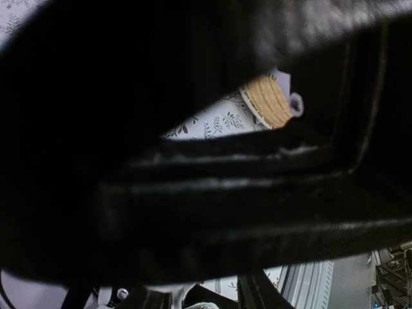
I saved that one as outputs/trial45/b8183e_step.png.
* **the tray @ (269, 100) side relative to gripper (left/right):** right
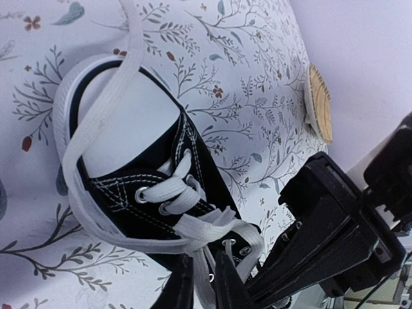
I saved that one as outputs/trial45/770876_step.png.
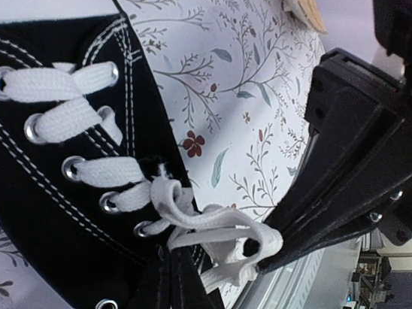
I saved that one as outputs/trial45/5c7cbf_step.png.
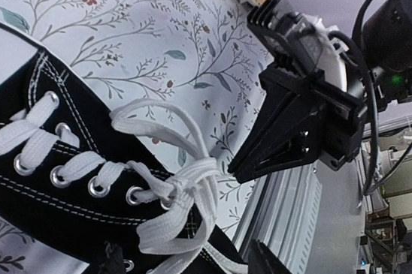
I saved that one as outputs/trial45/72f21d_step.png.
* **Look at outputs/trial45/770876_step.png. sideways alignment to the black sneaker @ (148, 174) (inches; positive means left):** 1.0
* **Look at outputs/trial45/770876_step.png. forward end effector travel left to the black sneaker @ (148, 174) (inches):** 1.0
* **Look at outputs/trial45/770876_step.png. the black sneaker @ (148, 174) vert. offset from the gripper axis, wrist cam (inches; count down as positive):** -1.3
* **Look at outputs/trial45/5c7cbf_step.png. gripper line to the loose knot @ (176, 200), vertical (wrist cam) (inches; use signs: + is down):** -1.1
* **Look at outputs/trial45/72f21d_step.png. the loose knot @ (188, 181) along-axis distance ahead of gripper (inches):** 1.1
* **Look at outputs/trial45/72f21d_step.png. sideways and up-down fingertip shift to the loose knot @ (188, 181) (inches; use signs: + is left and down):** [0.0, -0.6]
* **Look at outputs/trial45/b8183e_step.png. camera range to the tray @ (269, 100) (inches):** 17.9
